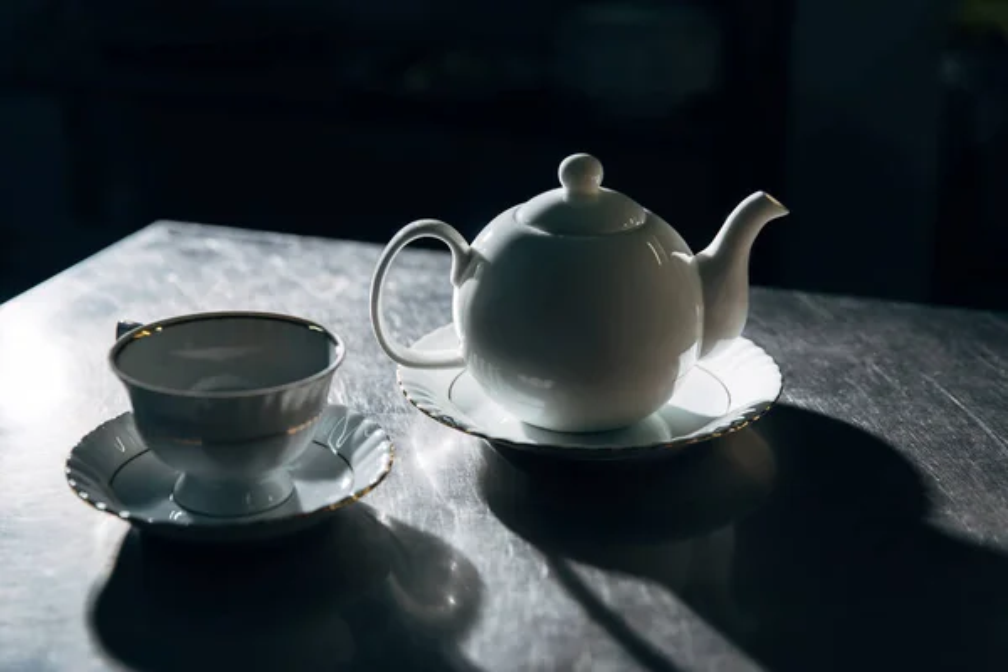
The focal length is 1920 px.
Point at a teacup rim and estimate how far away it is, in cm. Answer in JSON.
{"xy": [224, 316], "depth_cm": 85.2}
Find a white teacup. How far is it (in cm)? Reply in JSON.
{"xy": [227, 402], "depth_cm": 78.6}
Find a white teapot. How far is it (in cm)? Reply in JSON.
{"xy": [583, 303], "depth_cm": 85.9}
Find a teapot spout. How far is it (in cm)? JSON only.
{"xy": [731, 271], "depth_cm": 90.6}
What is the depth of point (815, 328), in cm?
108.5
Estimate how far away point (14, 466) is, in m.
0.881
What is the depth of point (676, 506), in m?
0.853
